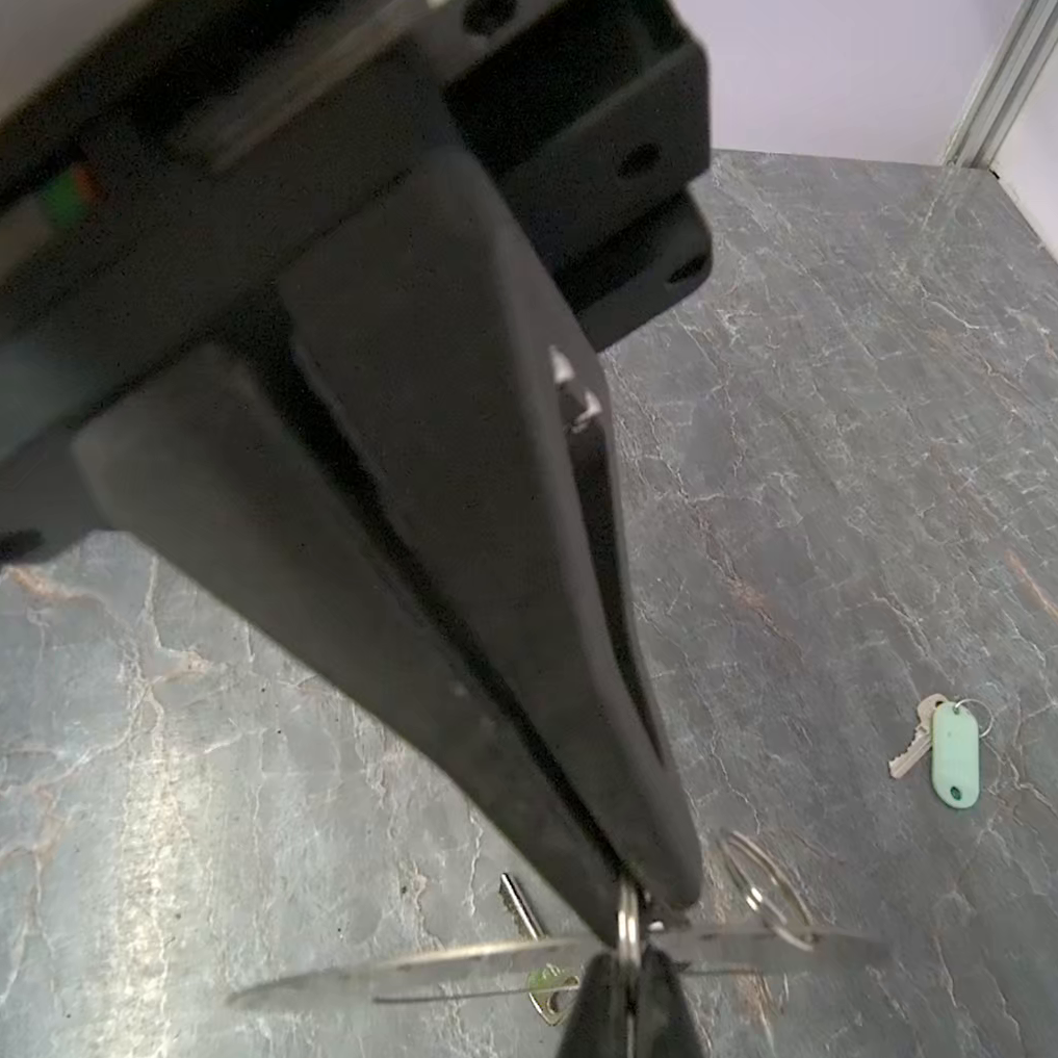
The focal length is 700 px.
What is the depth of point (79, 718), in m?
0.282
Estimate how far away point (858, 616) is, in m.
0.368
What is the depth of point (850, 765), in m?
0.324
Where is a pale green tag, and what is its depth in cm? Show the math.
Location: (956, 728)
Opposite edges: (955, 704), (955, 807)
Size in pixels = 807 − 704 = 103 px
Actual size ≈ 4.7 cm
Distance = focal length × actual size / size in pixels = 700 × 4.7 / 103 = 31.9 cm
